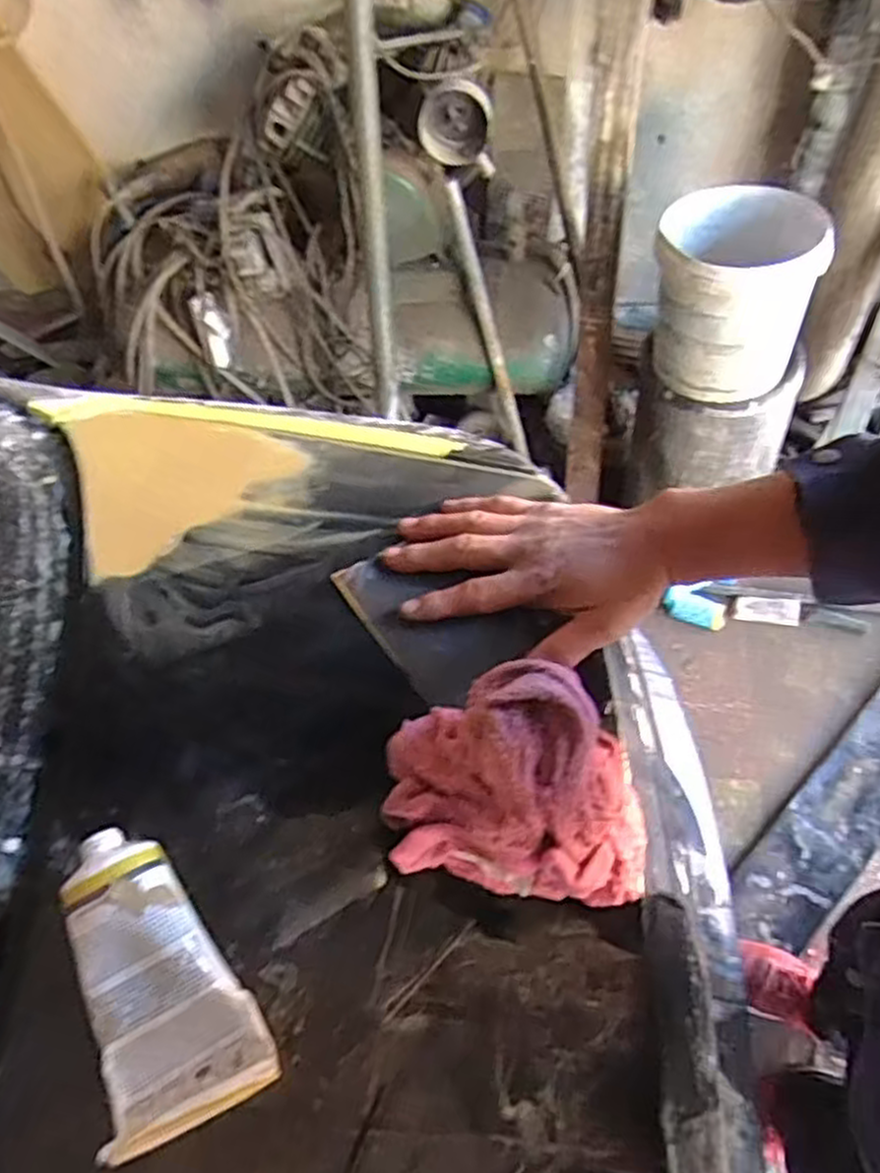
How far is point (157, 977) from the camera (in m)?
0.38
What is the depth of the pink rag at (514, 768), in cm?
43.0
